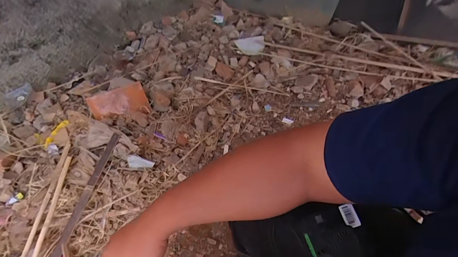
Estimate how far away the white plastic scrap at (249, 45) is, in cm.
130.0
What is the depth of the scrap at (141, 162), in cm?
87.0
